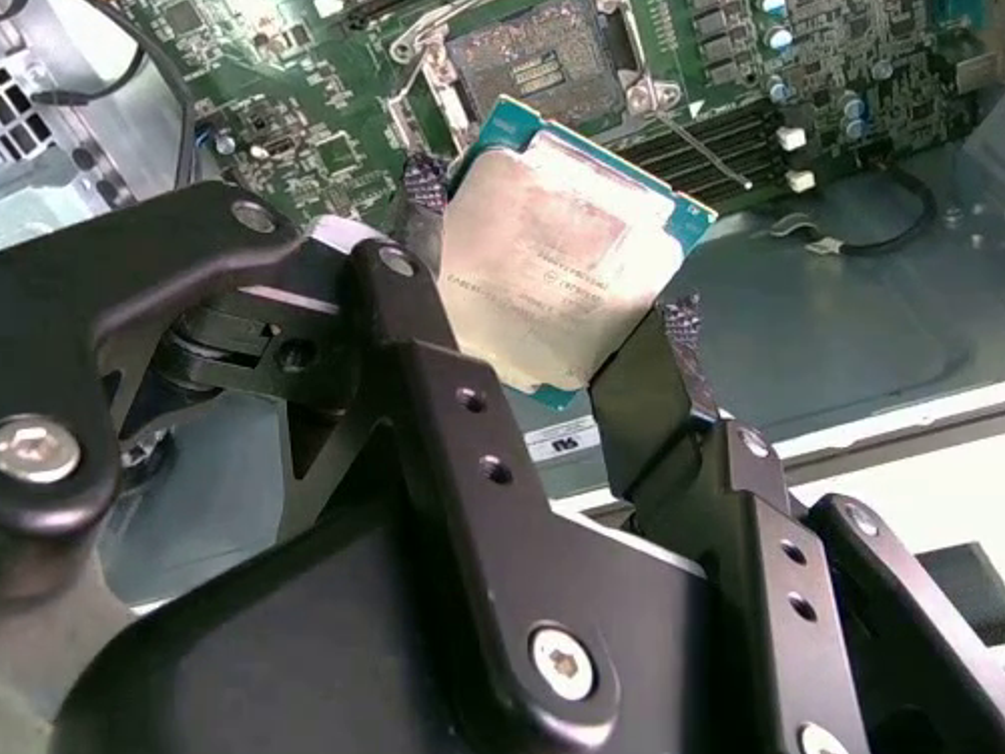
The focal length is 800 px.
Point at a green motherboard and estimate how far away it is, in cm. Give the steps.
Pixel: (348, 5)
Edges: (159, 38), (975, 38)
Apparent size = 975 − 159 = 816 px
Physical size ≈ 31.5 cm
Depth = focal length × physical size / apparent size = 800 × 31.5 / 816 = 30.9 cm
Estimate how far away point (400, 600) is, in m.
0.069
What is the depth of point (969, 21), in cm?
29.5
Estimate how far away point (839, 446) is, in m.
0.233
